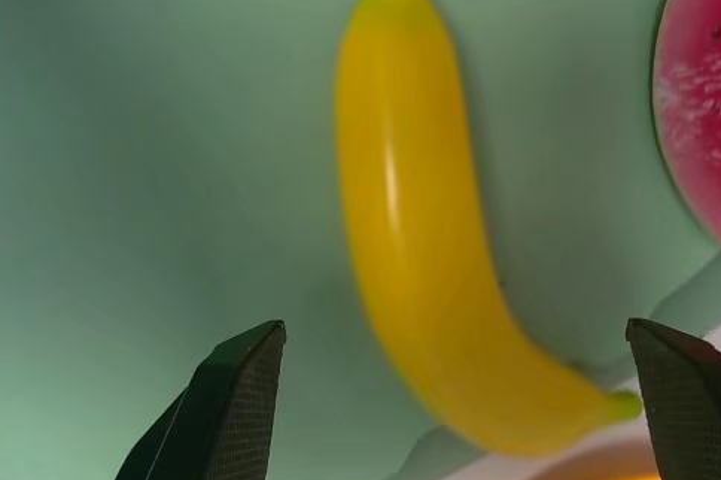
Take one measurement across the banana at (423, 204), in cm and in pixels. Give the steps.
Physical size ≈ 13.4 cm
Endpoints: (341, 46), (552, 452)
Apparent size = √((552 − 341)² + (452 − 46)²) = 458 px
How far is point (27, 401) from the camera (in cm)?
15.2
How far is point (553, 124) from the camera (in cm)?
16.8
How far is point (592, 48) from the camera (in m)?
0.16
